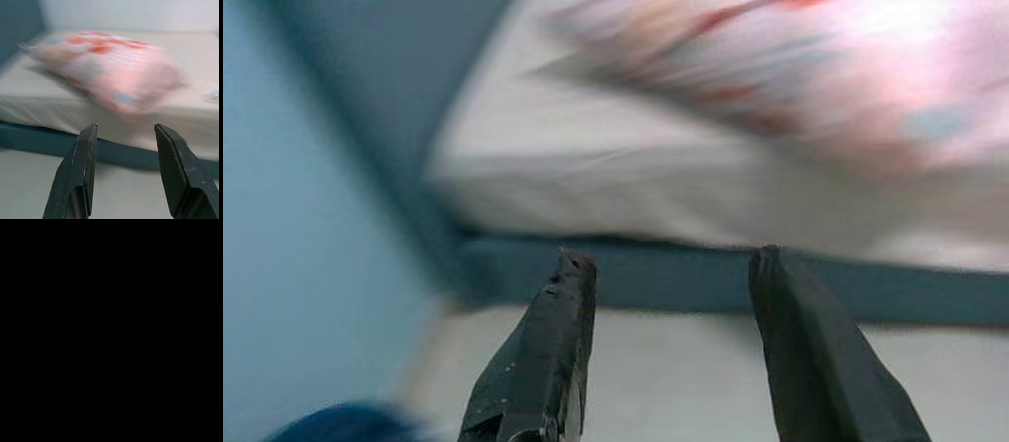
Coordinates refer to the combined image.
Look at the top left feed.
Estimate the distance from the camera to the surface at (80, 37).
It's about 772 millimetres away.

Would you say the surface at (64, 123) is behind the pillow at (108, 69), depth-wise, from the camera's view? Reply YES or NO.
YES

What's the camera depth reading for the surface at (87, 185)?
Somewhere near 70 millimetres.

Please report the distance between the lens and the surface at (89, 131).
Roughly 97 millimetres from the viewpoint.

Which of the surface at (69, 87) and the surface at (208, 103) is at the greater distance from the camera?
The surface at (69, 87) is the more distant one.

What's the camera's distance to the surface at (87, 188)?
Close to 70 millimetres.

